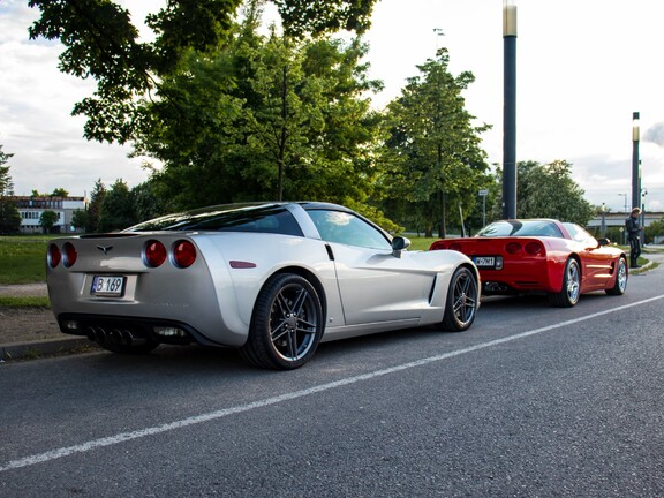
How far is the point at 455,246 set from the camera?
983cm

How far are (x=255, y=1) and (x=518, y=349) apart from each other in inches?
795

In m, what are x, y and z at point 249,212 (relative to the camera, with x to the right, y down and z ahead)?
(-0.69, -0.30, 5.51)

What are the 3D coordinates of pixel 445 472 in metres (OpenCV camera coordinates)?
(0.51, 1.00, 2.97)

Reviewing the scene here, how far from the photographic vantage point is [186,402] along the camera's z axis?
4.20 metres

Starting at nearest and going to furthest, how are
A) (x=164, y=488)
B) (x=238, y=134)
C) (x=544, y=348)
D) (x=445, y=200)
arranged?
(x=164, y=488), (x=544, y=348), (x=238, y=134), (x=445, y=200)

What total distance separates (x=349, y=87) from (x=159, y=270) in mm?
22774

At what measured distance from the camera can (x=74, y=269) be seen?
16.7 ft

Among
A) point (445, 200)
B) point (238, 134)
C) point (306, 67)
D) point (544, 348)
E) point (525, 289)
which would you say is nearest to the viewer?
point (544, 348)

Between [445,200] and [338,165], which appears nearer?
[338,165]

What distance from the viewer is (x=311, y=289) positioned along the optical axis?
17.4 ft

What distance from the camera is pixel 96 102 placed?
1125 centimetres

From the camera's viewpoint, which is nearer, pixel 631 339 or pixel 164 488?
pixel 164 488

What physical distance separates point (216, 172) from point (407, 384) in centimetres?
1888

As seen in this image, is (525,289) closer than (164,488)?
No

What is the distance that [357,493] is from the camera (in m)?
2.72

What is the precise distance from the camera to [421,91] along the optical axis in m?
35.2

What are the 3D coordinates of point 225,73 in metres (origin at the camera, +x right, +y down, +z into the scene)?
(-3.26, -5.37, 20.18)

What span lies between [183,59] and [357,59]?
18337 millimetres

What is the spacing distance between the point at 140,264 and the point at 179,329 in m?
0.55

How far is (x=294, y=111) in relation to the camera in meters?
17.8

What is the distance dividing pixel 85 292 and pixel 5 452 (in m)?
1.92

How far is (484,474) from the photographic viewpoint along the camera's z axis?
116 inches
